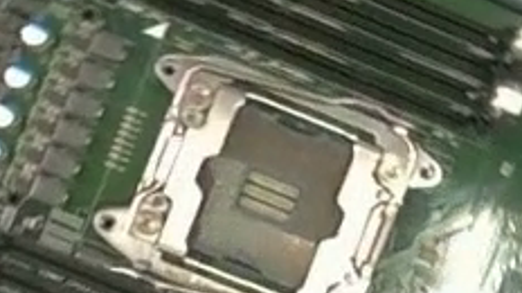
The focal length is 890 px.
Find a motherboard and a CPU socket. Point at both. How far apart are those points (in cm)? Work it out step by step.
Motherboard: at (196, 201), depth ≈ 29.3 cm
CPU socket: at (262, 212), depth ≈ 29.8 cm
Gap in the image plane ≈ 2.2 cm
Depth gap = 29.8 - 29.3 = 0.5 cm
Straight-line distance = √(gap in the image plane² + depth gap²) = √(2.2² + 0.5²) = 2.3 cm
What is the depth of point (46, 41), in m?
0.293
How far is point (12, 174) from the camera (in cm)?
29.8
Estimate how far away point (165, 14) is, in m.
0.300
